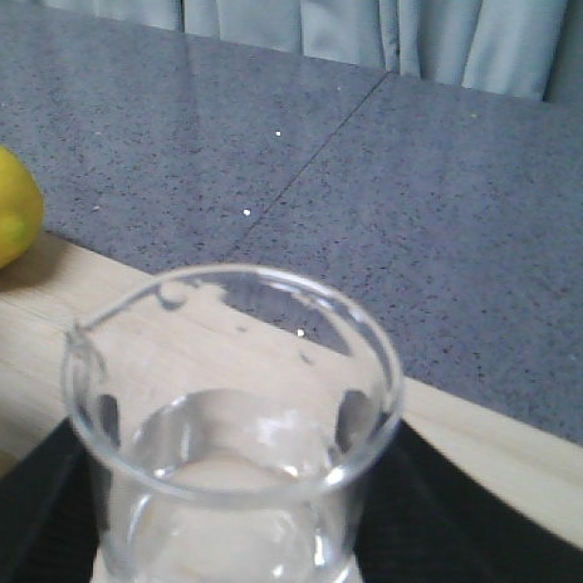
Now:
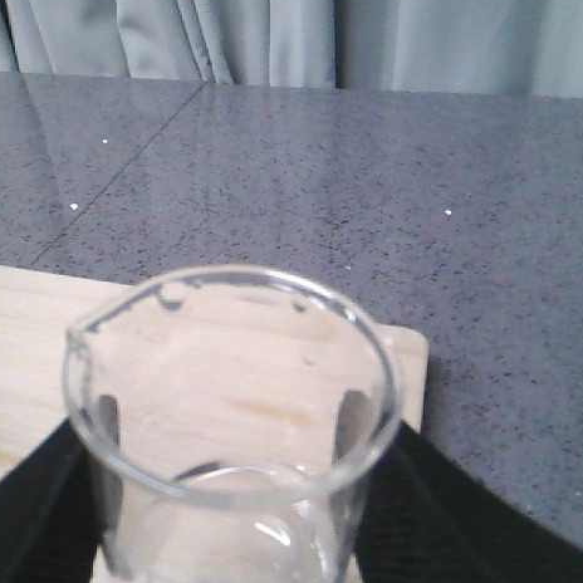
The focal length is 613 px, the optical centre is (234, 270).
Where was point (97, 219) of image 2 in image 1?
[272, 234]
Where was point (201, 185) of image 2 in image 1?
[388, 208]
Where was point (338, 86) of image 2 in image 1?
[545, 99]
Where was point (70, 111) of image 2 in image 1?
[240, 89]
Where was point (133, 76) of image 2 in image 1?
[307, 53]
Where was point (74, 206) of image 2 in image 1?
[247, 213]
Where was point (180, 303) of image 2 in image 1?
moved
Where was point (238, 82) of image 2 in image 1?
[425, 77]
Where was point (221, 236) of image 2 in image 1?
[415, 283]
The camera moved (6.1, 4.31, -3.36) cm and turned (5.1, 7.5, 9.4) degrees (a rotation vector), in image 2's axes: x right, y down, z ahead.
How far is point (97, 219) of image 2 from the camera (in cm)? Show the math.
Match in image 1: (272, 234)
Lens distortion: small
Corrected for the turn = (272, 234) rotated by (-5.1, -7.5, -9.4) degrees = (190, 289)
Parallax in x = 190 − 97 = 93 px
Pixels from centre = 190 − 234 = -44 px
Depth = (focal length × move right − pixels from centre × move ahead) ÷ parallax = (613 × 6.1 − (-44) × (-3.36)) ÷ 93 = (3739.3 − 147.84) ÷ 93 = 3591.46 ÷ 93 = 38.6 cm
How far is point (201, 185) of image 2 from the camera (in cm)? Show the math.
Match in image 1: (388, 208)
Lens distortion: small
Corrected for the turn = (388, 208) rotated by (-5.1, -7.5, -9.4) degrees = (297, 246)
Parallax in x = 297 − 201 = 96 px
Pixels from centre = 297 − 234 = 63 px
Depth = (focal length × move right − pixels from centre × move ahead) ÷ parallax = (613 × 6.1 − 63 × (-3.36)) ÷ 96 = (3739.3 − (-211.68)) ÷ 96 = 3950.98 ÷ 96 = 41.2 cm
